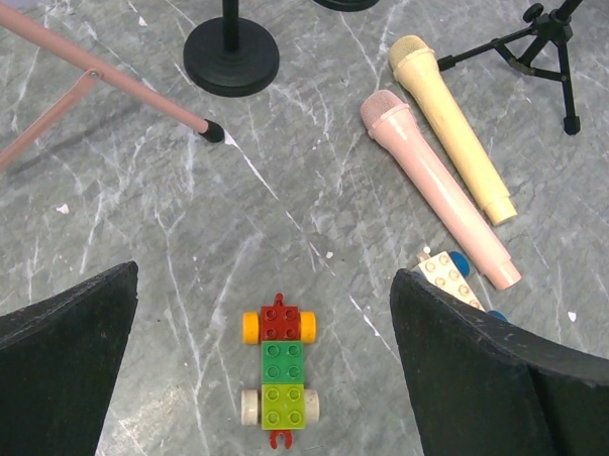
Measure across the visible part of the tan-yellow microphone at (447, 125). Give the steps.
Actual size: about 23.2 cm
Opposite edges: (400, 38), (499, 223)
Apparent size = sqrt((499 - 400)^2 + (223 - 38)^2) = 210 px
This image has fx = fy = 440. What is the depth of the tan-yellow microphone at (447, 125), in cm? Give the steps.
Depth = focal length * actual size / apparent size = 440 * 23.2 / 210 = 48.6 cm
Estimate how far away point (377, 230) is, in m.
0.44
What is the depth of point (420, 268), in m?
0.40
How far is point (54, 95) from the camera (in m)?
0.47
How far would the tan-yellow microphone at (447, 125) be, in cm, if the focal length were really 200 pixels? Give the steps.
Depth = focal length * actual size / apparent size = 200 * 23.2 / 210 = 22.1 cm
